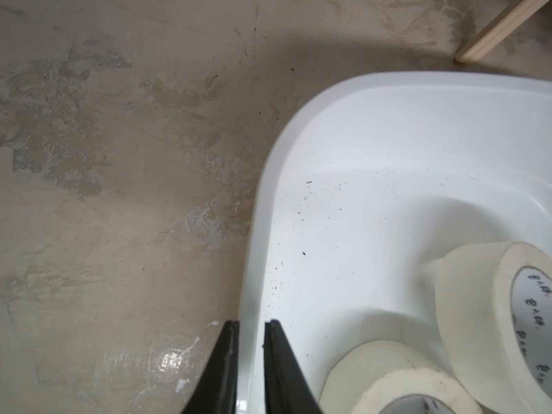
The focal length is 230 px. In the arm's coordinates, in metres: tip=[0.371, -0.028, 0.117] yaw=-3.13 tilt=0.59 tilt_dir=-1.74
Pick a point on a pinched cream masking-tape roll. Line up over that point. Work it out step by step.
Pinched cream masking-tape roll: pixel (511, 319)
Spot straight below the gripper: (241, 280)
Error right in the picture ~ 0.164 m
Error up in the picture ~ -0.014 m
Picture right, in the arm's axes = (cos(yaw), sin(yaw)) = (cos(-3.13), sin(-3.13)) = (-1.000, -0.012)
Picture up, in the arm's axes = (-sin(yaw), cos(yaw)) = (0.012, -1.000)
Move = error right * picture right + error up * picture up = 0.164 * (-1.000, -0.012) + (-0.014) * (0.012, -1.000) = (-0.164, 0.012) m
Target = tip + move = (0.371, -0.028) + (-0.164, 0.012) = (0.207, -0.016) m
Length of the move = sqrt((-0.164)**2 + 0.012**2) = 0.164 m
Lined up before the move (within 0.02 m)? 0.164 >= 0.02, so no
